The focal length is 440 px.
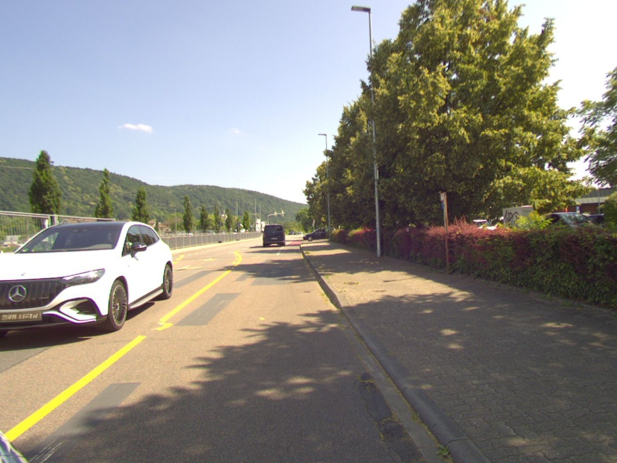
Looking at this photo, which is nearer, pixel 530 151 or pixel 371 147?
pixel 530 151

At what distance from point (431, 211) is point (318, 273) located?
435 cm

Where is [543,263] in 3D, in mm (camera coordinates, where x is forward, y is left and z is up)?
(7233, -4015, -535)

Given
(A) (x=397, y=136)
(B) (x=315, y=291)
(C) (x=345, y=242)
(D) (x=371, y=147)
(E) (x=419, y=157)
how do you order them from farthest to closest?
(C) (x=345, y=242)
(D) (x=371, y=147)
(E) (x=419, y=157)
(A) (x=397, y=136)
(B) (x=315, y=291)

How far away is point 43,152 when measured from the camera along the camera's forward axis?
25.0 meters

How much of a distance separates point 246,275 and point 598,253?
414 inches

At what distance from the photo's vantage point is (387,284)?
1004 cm

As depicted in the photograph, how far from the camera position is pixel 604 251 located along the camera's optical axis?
5879mm

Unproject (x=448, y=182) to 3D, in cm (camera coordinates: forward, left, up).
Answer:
(1396, -458, 155)

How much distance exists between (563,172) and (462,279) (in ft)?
27.7

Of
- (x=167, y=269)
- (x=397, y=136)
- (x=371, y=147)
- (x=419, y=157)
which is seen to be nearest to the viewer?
(x=167, y=269)

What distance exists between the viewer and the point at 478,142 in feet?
43.9

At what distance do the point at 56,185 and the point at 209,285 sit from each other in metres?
17.5

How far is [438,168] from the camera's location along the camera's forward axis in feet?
44.8

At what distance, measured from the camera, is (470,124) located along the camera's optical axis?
13385mm

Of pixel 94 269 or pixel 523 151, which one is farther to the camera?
pixel 523 151

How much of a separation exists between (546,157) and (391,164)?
19.8 feet

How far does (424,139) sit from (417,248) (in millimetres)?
3868

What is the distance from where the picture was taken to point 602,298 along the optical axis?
6042mm

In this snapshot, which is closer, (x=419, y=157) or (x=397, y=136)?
(x=397, y=136)

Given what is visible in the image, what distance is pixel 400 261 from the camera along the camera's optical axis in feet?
49.7

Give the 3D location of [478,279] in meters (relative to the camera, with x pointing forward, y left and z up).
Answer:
(9.27, -3.70, -1.01)

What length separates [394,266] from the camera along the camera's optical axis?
1344cm
